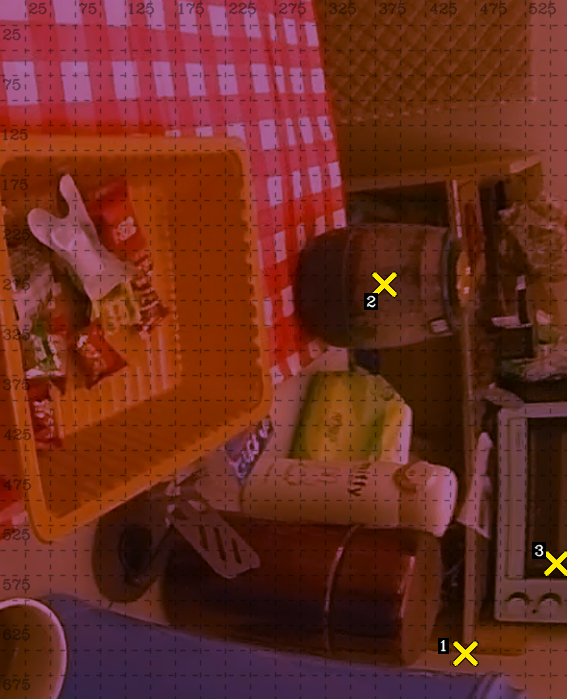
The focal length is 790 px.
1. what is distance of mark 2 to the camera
Roughly 77.6 centimetres.
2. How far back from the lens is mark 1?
Roughly 146.0 centimetres.
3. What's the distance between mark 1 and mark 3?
Roughly 23.7 centimetres.
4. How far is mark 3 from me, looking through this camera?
Roughly 144.9 centimetres.
